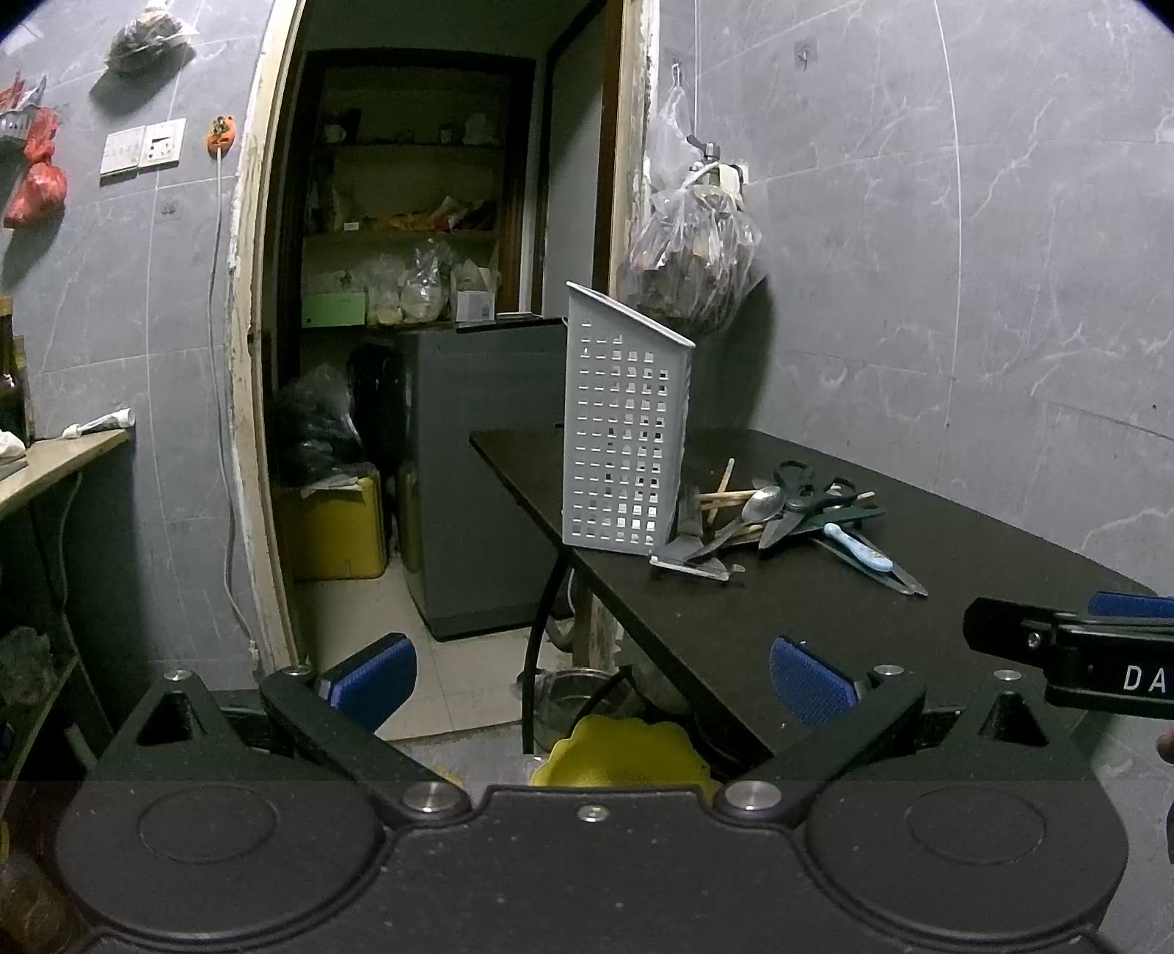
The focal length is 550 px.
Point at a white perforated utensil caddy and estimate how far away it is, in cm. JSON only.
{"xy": [625, 362], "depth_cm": 32.5}
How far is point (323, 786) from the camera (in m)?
0.056
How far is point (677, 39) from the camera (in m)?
0.850
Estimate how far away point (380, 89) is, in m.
1.657
